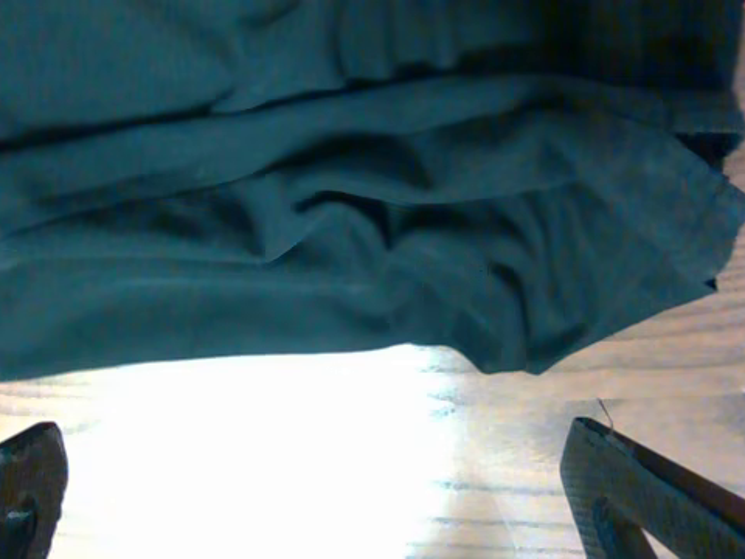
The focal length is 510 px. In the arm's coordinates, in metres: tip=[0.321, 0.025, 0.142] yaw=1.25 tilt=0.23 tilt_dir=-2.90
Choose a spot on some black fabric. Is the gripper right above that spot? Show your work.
Black fabric: at (151, 179)
Spot straight below the gripper: (348, 284)
Offset right in the image ≈ -0.093 m
Offset up in the image ≈ 0.045 m
Image right, in the arm's axes = (cos(yaw), sin(yaw)) = (cos(1.25), sin(1.25)) = (0.315, 0.949)
Image up, in the arm's axes = (-sin(yaw), cos(yaw)) = (-0.949, 0.315)
Move = offset right × image right + offset up × image up = -0.093 × (0.315, 0.949) + 0.045 × (-0.949, 0.315) = (-0.072, -0.074) m
New position = tip + move = (0.321, 0.025) + (-0.072, -0.074) = (0.249, -0.049) m
Length of the move = √((-0.072)² + (-0.074)²) = 0.103 m
Lined up (within 0.02 m)? 0.103 ≥ 0.02, so no
